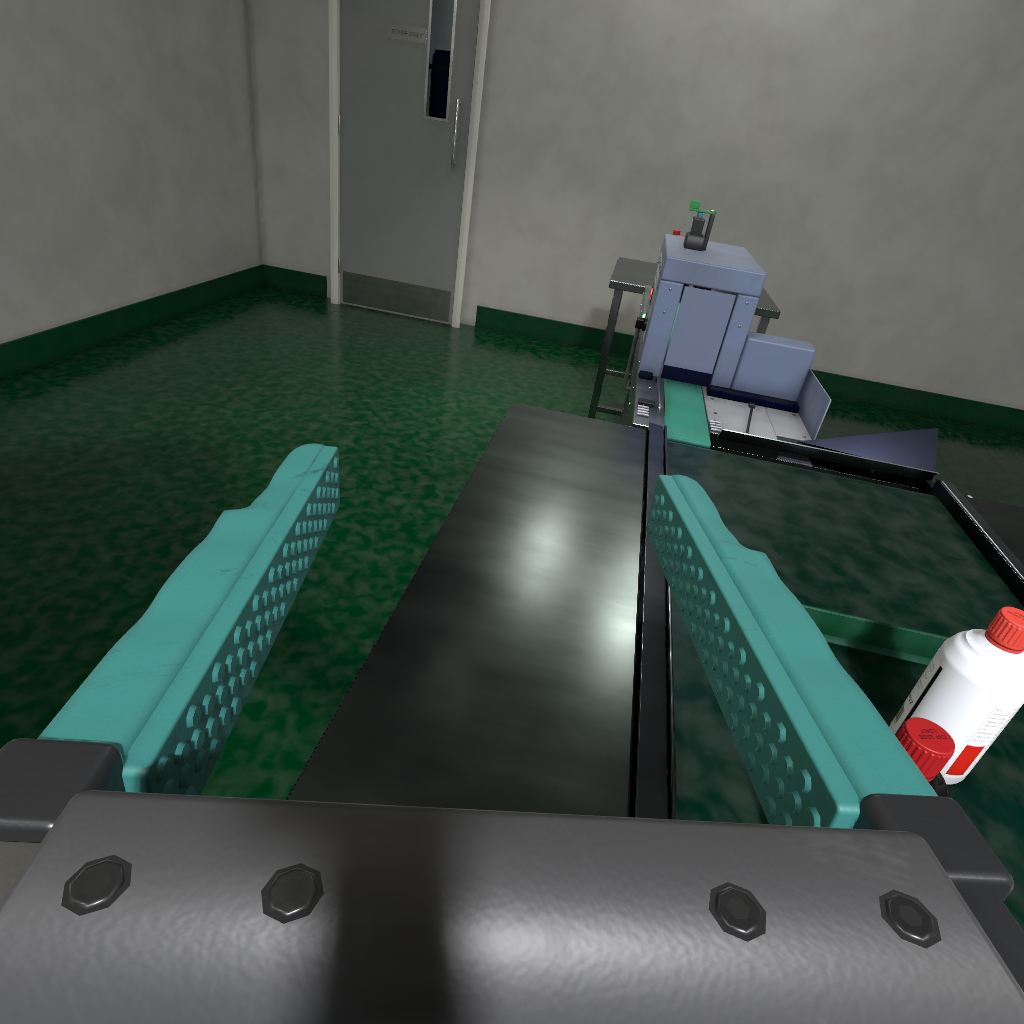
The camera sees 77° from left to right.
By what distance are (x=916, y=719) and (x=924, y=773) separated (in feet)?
0.108

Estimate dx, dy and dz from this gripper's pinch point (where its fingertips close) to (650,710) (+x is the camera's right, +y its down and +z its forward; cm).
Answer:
(13.5, 19.3, 44.2)

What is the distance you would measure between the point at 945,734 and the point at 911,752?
2.7cm

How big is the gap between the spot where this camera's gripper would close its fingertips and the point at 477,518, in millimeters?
710

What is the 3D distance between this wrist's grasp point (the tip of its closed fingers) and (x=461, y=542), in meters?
0.659

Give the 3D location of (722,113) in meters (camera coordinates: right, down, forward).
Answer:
(1.147, -2.171, 3.518)

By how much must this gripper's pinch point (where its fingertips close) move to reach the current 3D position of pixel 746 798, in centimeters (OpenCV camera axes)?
(20.8, 25.6, 39.5)

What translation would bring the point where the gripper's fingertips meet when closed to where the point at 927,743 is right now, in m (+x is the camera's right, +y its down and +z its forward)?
(0.265, 0.152, 0.238)

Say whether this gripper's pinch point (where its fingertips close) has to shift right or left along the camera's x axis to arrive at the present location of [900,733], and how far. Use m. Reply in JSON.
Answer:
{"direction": "right", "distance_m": 0.257}

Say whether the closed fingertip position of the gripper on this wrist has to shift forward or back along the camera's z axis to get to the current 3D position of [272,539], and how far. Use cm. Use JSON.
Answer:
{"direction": "back", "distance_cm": 4.9}

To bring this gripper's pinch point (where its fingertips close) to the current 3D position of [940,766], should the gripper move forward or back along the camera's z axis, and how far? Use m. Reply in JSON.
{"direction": "forward", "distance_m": 0.240}

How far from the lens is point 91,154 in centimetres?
290.4

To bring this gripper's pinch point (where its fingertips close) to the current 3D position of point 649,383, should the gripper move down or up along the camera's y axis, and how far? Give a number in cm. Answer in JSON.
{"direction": "up", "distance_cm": 28.5}

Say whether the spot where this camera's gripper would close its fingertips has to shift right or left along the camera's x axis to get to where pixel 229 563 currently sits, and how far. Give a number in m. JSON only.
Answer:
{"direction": "left", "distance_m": 0.044}

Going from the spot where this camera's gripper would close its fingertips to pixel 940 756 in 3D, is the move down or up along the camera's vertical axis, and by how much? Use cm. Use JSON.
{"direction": "down", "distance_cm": 15.8}

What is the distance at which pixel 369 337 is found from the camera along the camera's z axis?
3845 mm

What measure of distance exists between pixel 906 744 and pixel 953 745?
2.7 cm

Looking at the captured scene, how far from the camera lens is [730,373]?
1466 mm

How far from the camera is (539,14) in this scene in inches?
136.31

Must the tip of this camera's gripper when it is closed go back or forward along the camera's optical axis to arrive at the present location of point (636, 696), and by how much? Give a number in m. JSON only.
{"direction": "forward", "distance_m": 0.470}
